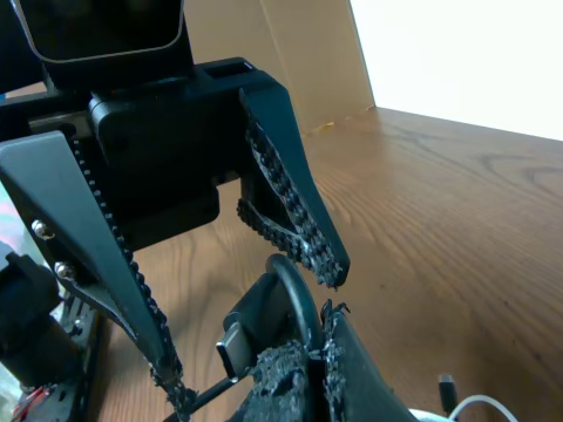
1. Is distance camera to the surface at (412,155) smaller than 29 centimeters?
no
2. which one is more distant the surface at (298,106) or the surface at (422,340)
surface at (298,106)
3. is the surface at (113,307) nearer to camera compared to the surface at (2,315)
yes
